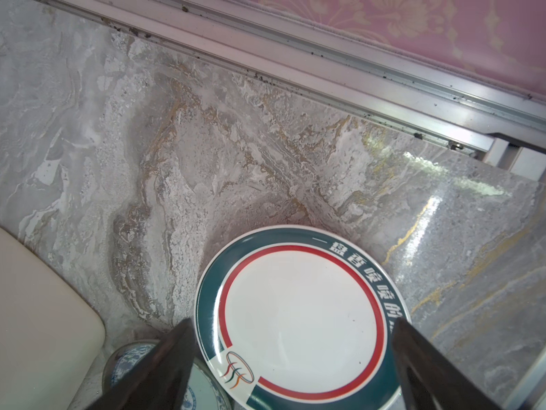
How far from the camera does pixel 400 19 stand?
0.151 meters

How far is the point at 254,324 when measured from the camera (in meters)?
0.217

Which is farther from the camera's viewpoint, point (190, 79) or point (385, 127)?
point (190, 79)

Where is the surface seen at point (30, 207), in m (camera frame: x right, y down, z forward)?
(-0.257, 0.002, 0.265)

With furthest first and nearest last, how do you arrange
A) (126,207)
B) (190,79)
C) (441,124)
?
1. (126,207)
2. (190,79)
3. (441,124)

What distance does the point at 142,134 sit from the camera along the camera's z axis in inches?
8.32

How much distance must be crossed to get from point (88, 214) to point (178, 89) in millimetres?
154

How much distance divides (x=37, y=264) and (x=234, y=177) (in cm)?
24.8

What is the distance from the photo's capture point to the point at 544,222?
143 mm

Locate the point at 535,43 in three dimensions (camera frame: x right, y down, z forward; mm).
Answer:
(158, -91, 125)

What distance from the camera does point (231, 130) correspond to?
189 mm

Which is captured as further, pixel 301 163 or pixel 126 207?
pixel 126 207

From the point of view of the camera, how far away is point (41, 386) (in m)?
0.212

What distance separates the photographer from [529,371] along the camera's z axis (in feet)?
0.540

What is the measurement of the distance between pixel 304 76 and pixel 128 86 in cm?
15.1

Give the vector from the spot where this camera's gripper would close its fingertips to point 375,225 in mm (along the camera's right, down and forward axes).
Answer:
(72, -35, 77)

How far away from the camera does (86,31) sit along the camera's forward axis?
0.205 metres

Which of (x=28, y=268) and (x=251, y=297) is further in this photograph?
(x=28, y=268)

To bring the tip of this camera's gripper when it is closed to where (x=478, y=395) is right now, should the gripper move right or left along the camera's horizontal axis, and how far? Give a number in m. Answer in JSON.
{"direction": "right", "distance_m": 0.046}

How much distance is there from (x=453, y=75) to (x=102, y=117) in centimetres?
28.9

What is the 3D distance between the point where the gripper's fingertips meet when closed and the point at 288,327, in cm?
12.5

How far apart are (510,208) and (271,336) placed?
211 millimetres

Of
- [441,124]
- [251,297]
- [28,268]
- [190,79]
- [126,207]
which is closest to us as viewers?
[441,124]

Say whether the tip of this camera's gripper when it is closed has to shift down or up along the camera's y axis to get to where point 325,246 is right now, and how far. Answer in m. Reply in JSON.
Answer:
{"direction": "up", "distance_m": 0.020}

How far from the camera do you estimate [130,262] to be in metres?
0.245

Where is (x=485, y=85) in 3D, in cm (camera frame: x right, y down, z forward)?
(14.9, -7.8, 14.8)

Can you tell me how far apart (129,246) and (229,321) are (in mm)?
123
